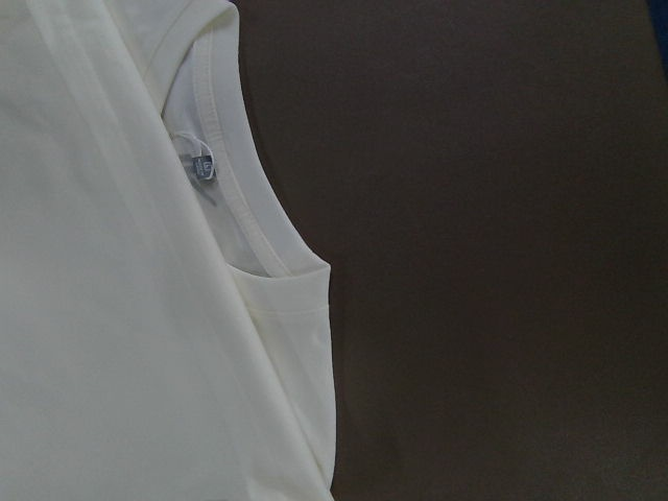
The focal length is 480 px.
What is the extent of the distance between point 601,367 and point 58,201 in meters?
0.338

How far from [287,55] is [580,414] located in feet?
0.838

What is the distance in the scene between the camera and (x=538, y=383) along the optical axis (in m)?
0.254

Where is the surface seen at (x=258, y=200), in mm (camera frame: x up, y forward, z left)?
(29, 286, 46)

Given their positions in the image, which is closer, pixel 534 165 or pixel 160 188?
pixel 534 165

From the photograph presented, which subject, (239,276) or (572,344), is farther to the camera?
(239,276)

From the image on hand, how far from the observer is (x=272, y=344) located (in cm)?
28.5

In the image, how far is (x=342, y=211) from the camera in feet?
0.909

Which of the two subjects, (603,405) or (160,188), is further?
(160,188)

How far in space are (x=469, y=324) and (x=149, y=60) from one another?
248mm

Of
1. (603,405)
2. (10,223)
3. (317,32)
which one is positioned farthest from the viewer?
(10,223)

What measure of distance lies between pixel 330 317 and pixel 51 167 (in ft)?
0.690

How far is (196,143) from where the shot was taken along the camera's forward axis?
29.3 centimetres

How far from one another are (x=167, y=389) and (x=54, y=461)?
0.322 ft

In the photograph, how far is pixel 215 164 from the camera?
29.1cm

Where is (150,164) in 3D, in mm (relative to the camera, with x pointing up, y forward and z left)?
(53, 300, 115)

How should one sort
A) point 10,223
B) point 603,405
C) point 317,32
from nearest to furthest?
1. point 603,405
2. point 317,32
3. point 10,223

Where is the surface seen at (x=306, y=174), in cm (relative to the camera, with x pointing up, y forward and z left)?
(4.3, 28.2, 1.7)

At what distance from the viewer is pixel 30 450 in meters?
0.320

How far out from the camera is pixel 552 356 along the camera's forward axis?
0.252 m

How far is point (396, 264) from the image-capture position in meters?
0.270

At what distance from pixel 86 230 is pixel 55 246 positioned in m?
0.026

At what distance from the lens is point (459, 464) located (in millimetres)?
262
